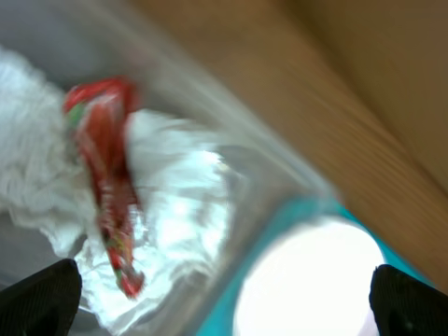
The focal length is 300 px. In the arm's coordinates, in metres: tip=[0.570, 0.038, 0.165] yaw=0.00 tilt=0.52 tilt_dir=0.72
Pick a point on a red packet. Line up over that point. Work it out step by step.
Red packet: at (100, 103)
Going straight down, the gripper lands at: (149, 192)
Gap right in the image ≈ -0.032 m
Gap up in the image ≈ 0.062 m
Image right, in the arm's axes = (cos(yaw), sin(yaw)) = (cos(0.00), sin(0.00)) = (1.000, 0.000)
Image up, in the arm's axes = (-sin(yaw), cos(yaw)) = (0.000, 1.000)
Move = gap right × image right + gap up × image up = -0.032 × (1.000, 0.000) + 0.062 × (0.000, 1.000) = (-0.032, 0.062) m
Goal = tip + move = (0.570, 0.038) + (-0.032, 0.062) = (0.538, 0.100) m
Length of the move = √((-0.032)² + 0.062²) = 0.070 m
Lined up before the move (within 0.02 m)? 0.070 ≥ 0.02, so no
